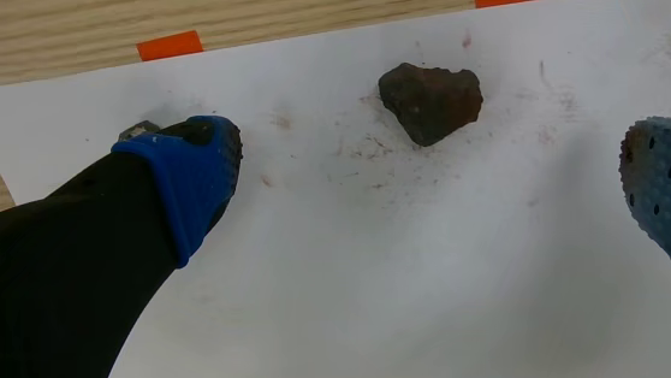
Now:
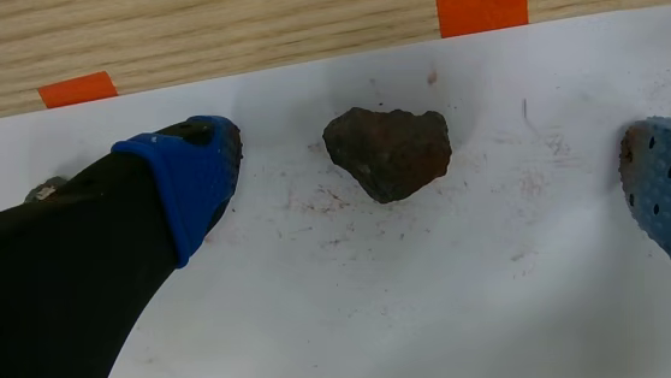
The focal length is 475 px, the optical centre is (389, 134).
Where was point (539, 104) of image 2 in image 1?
[554, 66]
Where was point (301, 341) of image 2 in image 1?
[340, 280]
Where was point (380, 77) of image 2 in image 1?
[424, 40]
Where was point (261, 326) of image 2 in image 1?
[306, 266]
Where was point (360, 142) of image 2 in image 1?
[410, 86]
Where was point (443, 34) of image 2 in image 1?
[477, 5]
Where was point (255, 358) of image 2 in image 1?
[298, 296]
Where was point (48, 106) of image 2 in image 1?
[143, 59]
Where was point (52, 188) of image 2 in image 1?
[142, 128]
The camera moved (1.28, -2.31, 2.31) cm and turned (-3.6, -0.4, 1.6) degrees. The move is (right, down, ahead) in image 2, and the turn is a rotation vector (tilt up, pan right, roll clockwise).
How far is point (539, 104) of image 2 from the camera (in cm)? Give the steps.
Match in image 1: (554, 66)
Lens distortion: small
Corrected for the turn = (554, 66) rotated by (3.6, 0.4, -1.6) degrees = (557, 30)
Parallax in y = 30 - 104 = -74 px
Pixels from centre = 30 - 134 = -104 px
Depth = (focal length * move down - pixels from centre * move ahead) / parallax = (475 * (-2.31) - (-104) * 2.31) / (-74) = (-1097.25 - (-240.24)) / (-74) = -857.01 / (-74) = 11.6 cm
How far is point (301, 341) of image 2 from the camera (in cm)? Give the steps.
Match in image 1: (340, 280)
Lens distortion: small
Corrected for the turn = (340, 280) rotated by (3.6, 0.4, -1.6) degrees = (348, 249)
Parallax in y = 249 - 341 = -92 px
Pixels from centre = 249 - 134 = 115 px
Depth = (focal length * move down - pixels from centre * move ahead) / parallax = (475 * (-2.31) - 115 * 2.31) / (-92) = (-1097.25 - 265.65) / (-92) = -1362.9 / (-92) = 14.8 cm
